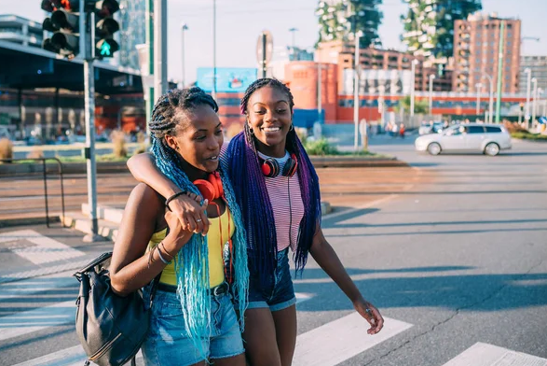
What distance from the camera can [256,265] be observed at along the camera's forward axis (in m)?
2.80

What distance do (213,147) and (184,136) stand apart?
0.13m

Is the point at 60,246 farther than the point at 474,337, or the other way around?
the point at 60,246

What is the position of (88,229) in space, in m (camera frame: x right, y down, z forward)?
(-2.98, 0.74, 8.96)

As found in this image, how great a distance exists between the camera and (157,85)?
8392mm

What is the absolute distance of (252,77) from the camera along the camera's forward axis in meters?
63.9

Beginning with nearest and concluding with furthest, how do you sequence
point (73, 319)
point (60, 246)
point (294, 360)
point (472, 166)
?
point (294, 360), point (73, 319), point (60, 246), point (472, 166)

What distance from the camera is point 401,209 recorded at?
37.1ft

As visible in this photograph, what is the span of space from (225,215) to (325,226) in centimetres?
717

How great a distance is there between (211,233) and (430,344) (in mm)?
2895

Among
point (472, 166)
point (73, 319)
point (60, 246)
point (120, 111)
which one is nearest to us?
point (73, 319)

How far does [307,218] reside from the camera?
9.91 ft

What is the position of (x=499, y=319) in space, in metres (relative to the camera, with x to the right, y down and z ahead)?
(2.06, 1.24, 5.07)

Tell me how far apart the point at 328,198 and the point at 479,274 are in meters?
6.74

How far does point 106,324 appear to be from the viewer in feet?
7.08

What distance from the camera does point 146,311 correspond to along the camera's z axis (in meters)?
2.25

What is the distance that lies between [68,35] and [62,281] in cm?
384

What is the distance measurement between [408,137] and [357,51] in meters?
27.6

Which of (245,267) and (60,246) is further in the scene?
(60,246)

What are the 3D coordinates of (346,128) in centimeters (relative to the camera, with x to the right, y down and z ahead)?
(867, -650, 6646)

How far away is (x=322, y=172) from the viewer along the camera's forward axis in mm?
19361

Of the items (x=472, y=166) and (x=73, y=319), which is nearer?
(x=73, y=319)

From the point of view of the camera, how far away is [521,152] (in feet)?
96.6
